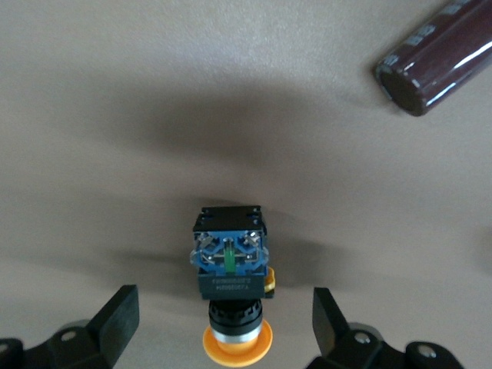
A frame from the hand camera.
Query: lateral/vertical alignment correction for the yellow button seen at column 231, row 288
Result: right: 0.1 in, then up: 0.5 in
